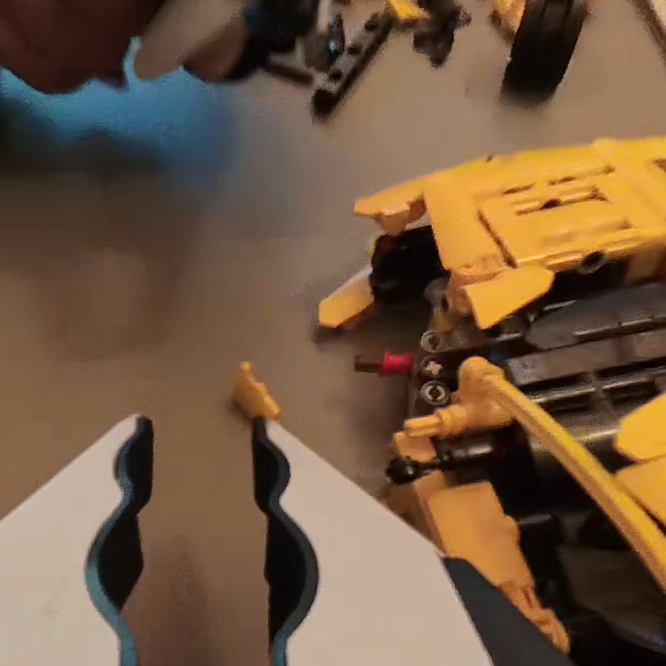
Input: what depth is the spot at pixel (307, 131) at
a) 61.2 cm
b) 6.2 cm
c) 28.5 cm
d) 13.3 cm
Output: c
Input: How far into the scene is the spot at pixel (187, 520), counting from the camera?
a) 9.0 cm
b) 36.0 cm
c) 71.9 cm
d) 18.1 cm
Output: d
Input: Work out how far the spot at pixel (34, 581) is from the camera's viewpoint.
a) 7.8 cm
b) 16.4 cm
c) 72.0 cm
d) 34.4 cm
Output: a
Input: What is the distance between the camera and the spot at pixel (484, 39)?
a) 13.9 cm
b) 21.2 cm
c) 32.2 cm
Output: c
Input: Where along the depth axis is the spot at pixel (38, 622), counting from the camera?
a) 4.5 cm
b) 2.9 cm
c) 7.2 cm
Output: c
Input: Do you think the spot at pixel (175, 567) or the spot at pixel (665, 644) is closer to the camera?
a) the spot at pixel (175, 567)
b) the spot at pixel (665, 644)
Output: b
